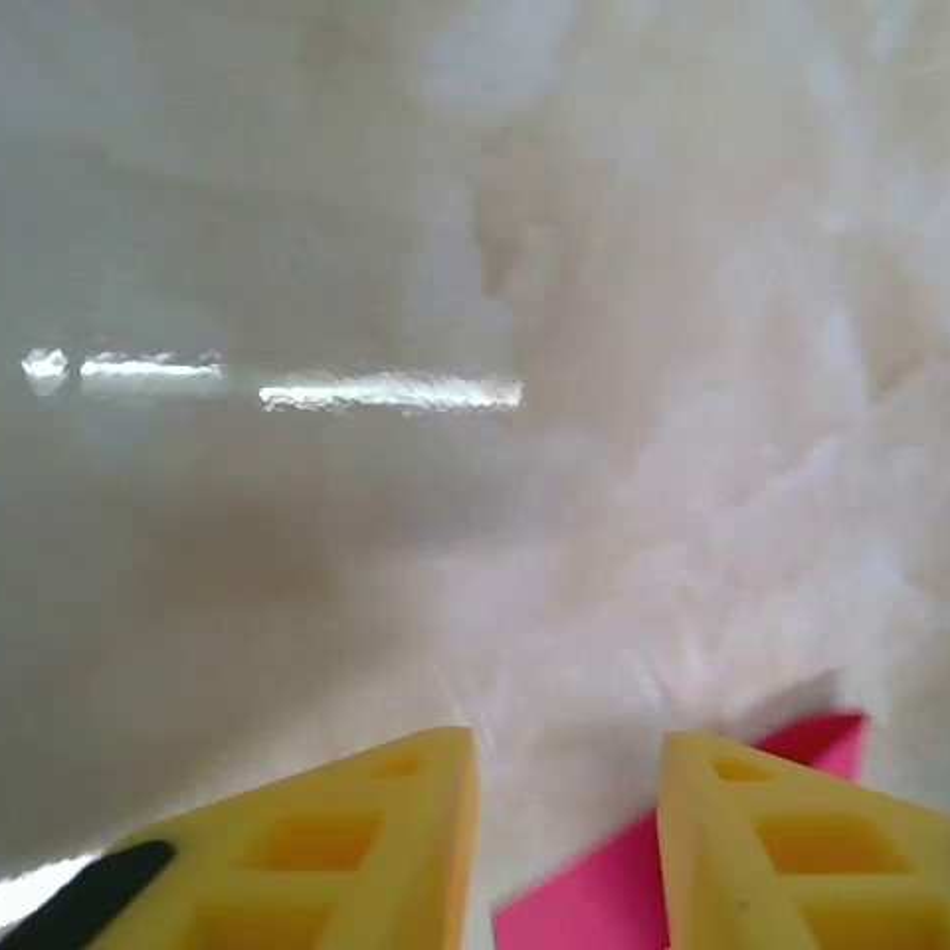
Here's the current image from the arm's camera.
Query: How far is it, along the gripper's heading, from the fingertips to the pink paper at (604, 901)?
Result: 25 millimetres
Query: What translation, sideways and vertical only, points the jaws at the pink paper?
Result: Right: 7 millimetres; down: 60 millimetres
